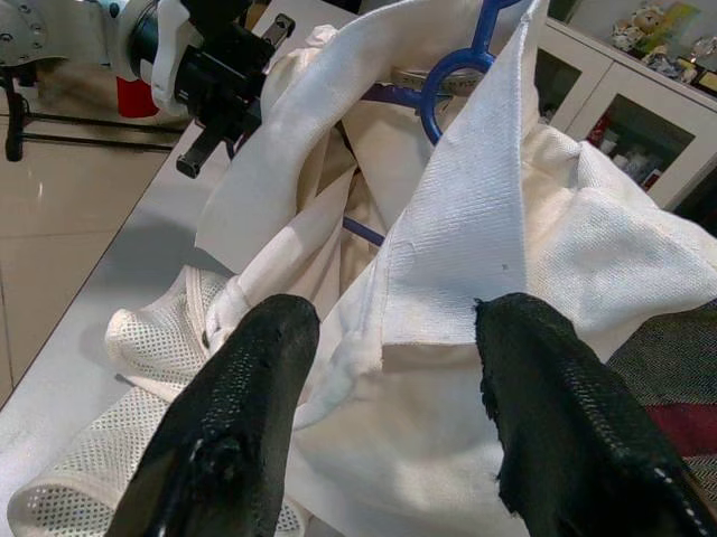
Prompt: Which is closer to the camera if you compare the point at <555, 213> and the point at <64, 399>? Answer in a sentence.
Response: From the camera's viewpoint, the closer of the point at <555, 213> and the point at <64, 399> is the point at <555, 213>.

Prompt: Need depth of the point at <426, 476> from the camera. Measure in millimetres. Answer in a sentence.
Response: The point at <426, 476> sits 156 millimetres from the camera.

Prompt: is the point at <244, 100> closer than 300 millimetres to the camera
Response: Yes

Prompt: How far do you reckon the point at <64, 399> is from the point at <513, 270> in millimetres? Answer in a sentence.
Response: A straight line from the point at <64, 399> to the point at <513, 270> would be 240 millimetres long.

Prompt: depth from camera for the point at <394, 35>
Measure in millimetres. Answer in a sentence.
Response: The point at <394, 35> has a depth from the camera of 183 millimetres.

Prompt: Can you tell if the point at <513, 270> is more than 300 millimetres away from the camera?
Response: No

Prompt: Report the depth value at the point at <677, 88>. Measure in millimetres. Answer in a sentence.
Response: The distance between the lens and the point at <677, 88> is 1078 millimetres.

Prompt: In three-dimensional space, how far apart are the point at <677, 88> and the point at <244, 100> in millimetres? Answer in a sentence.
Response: The actual distance between the point at <677, 88> and the point at <244, 100> is close to 1217 millimetres.

